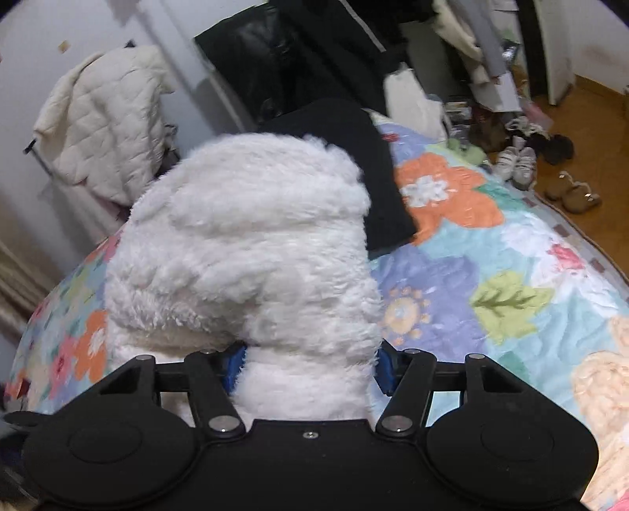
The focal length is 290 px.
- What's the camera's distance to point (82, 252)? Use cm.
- 131.3 centimetres
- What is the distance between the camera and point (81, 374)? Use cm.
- 36.1 centimetres
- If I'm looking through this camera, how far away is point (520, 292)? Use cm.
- 18.0 centimetres
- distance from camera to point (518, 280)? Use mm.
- 186 millimetres
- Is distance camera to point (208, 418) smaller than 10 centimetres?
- Yes
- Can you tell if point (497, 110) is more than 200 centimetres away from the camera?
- No
